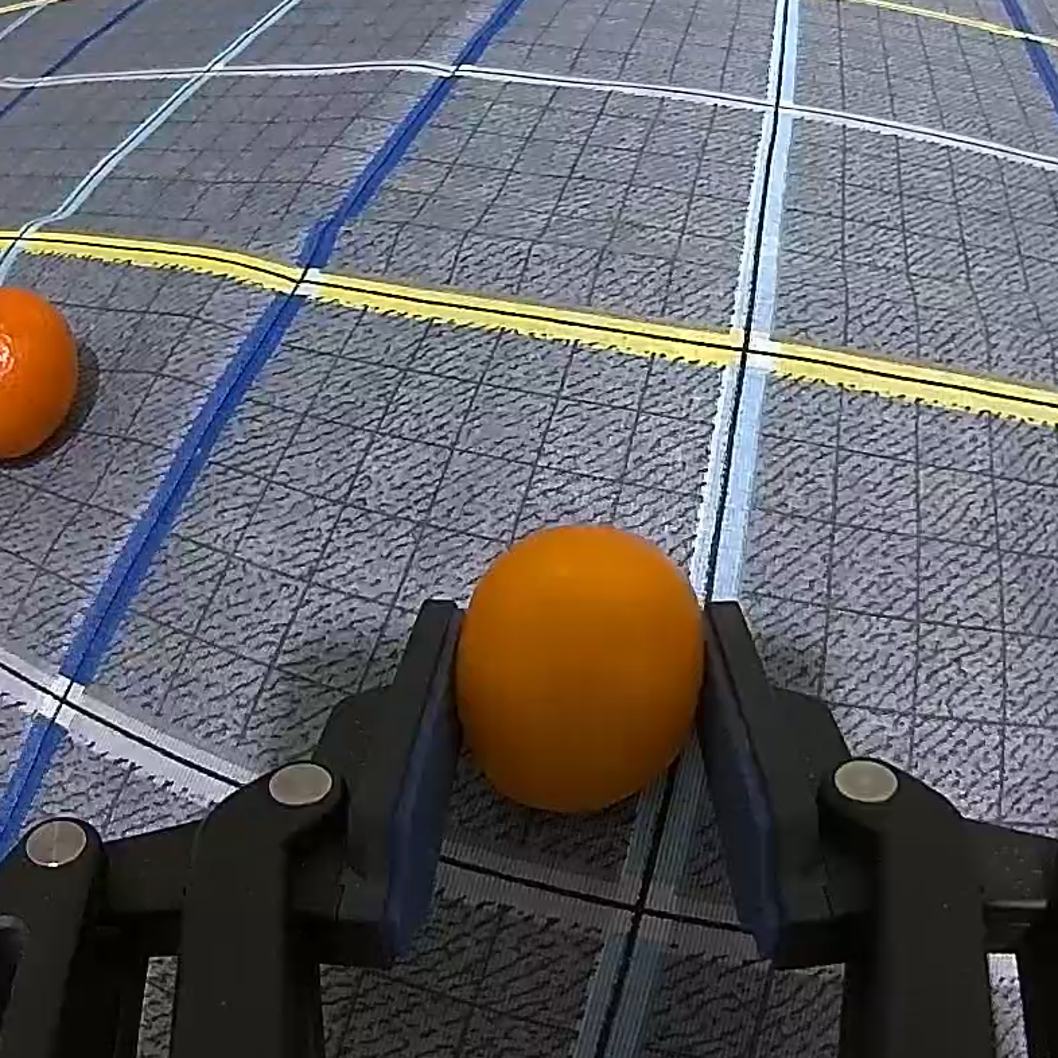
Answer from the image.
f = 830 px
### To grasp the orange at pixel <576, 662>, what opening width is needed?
Approximately 31 millimetres

